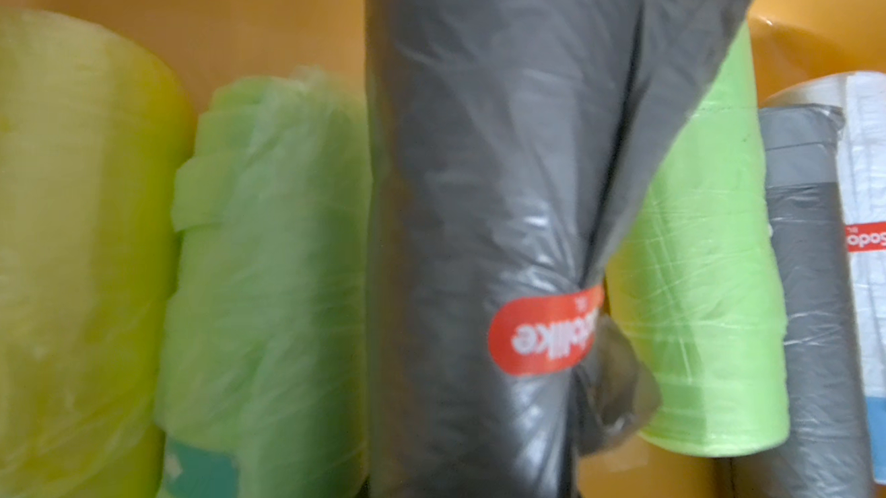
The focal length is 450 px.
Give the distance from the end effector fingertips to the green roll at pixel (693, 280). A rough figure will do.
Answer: 3 inches.
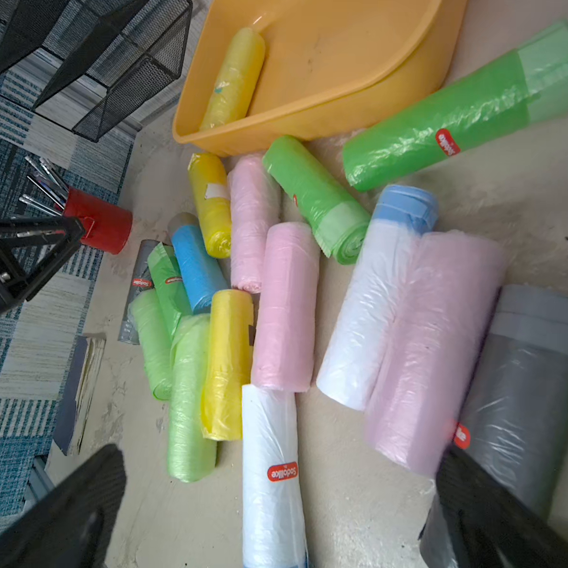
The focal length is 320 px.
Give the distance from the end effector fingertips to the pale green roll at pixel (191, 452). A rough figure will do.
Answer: 10 inches.
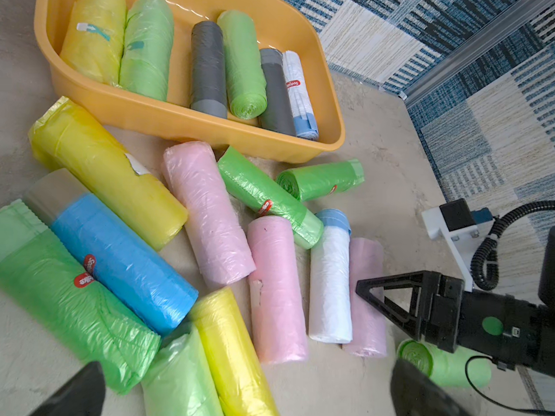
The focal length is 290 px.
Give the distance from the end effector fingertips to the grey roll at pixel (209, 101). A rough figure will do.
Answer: 11 inches.
